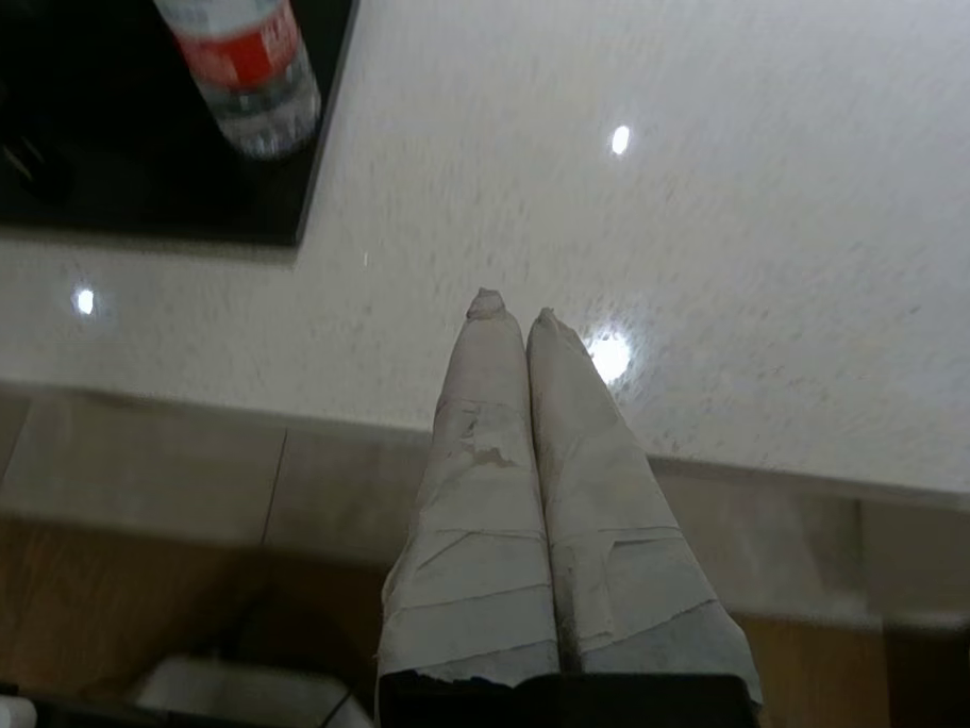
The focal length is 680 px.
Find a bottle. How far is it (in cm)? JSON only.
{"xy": [249, 69], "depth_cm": 34.7}
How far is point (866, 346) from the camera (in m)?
0.358
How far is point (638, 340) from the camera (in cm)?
36.3
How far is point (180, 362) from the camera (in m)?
0.371
